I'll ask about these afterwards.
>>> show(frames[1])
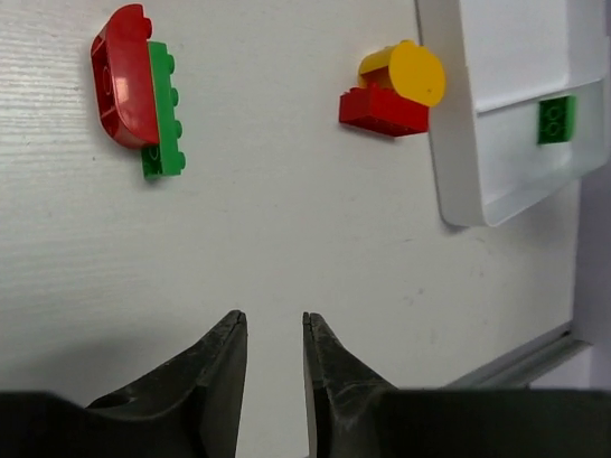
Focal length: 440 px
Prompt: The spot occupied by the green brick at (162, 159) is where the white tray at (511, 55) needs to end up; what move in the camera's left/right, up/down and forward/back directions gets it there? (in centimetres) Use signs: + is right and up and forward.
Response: [-28.7, -16.3, -21.9]

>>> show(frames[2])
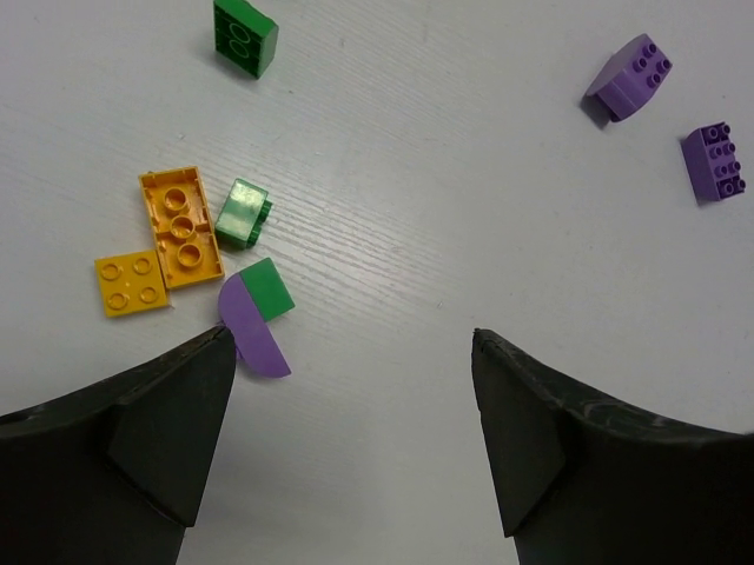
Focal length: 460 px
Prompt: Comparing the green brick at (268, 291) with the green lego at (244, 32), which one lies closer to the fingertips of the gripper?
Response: green brick

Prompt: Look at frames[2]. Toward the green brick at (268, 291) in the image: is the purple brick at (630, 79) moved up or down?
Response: down

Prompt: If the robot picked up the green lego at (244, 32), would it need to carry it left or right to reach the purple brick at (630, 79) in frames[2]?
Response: right

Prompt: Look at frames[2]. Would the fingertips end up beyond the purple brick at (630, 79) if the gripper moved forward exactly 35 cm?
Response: Yes

